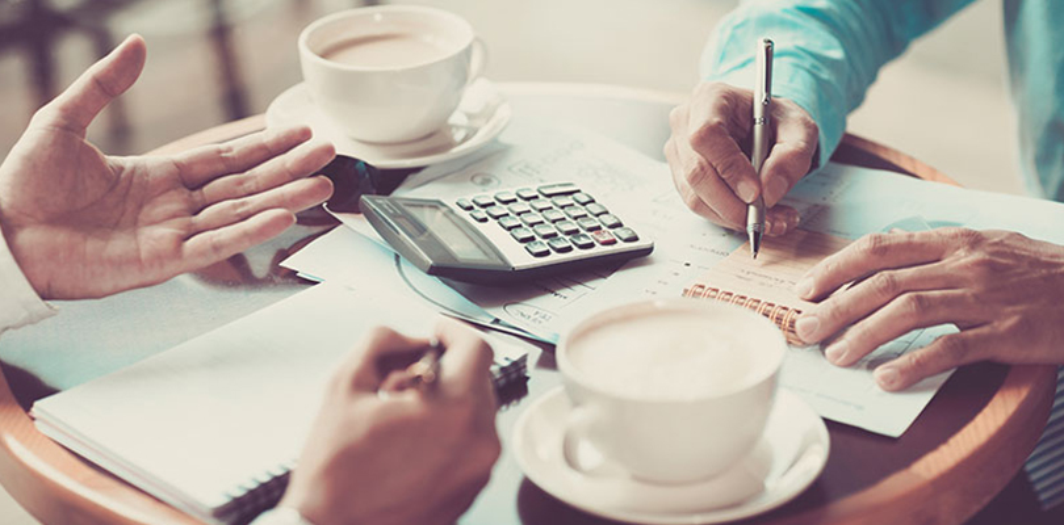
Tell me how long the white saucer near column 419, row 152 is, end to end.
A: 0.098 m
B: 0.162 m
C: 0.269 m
B
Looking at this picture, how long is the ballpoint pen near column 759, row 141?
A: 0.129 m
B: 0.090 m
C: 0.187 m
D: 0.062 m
A
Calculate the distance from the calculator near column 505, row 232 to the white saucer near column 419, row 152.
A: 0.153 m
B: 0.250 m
A
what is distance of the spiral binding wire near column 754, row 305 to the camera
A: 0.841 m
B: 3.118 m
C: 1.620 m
A
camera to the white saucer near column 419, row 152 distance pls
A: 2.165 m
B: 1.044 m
B
